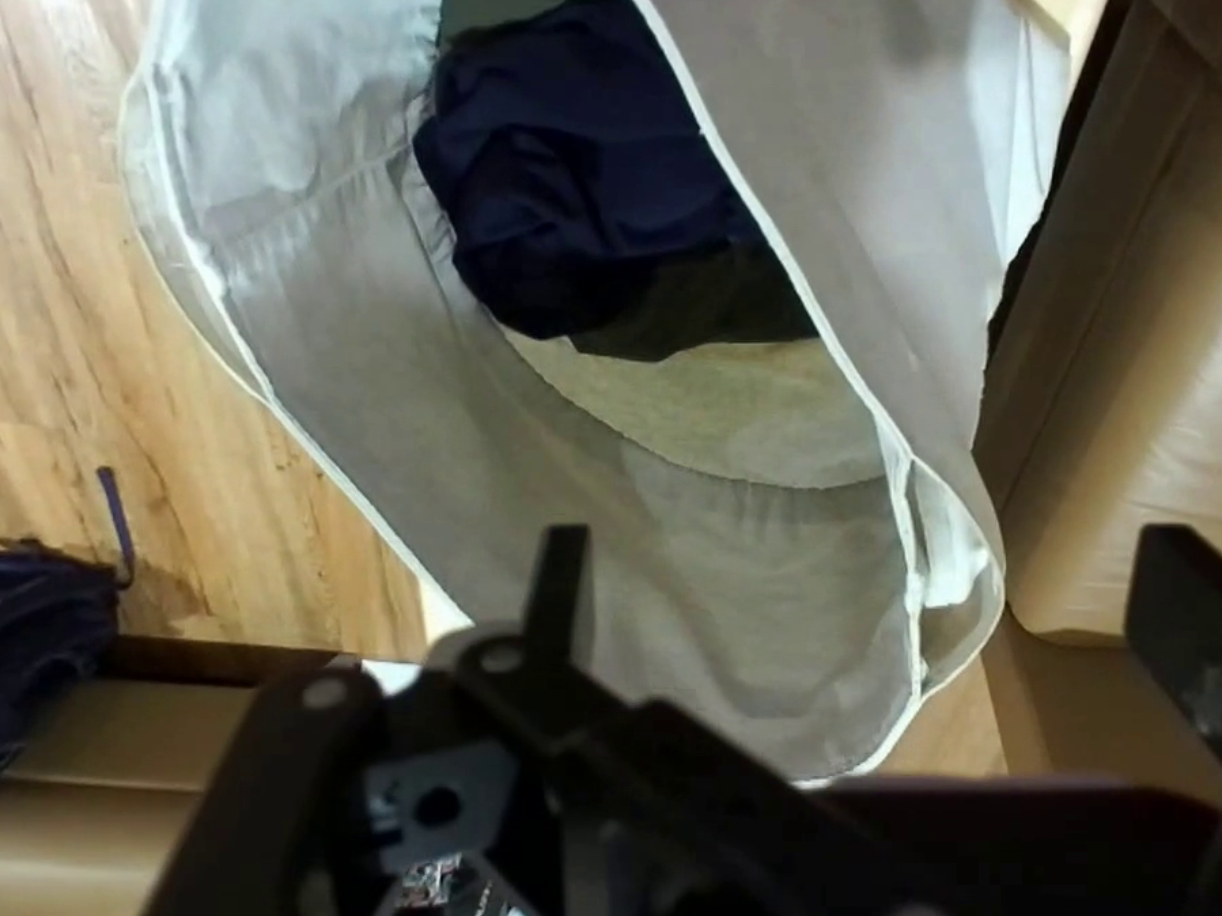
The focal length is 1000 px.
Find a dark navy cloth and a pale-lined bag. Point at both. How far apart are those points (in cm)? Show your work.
Dark navy cloth: pixel (568, 163), depth ≈ 57.0 cm
Pale-lined bag: pixel (297, 95), depth ≈ 41.9 cm
Offset in the image plane ≈ 9.9 cm
Depth offset = 57.0 − 41.9 = 15.1 cm
Distance = √(offset in the image plane² + depth offset²) = √(9.9² + 15.1²) = 18.1 cm
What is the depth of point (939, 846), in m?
0.088
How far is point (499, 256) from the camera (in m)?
0.575
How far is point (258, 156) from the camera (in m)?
0.399
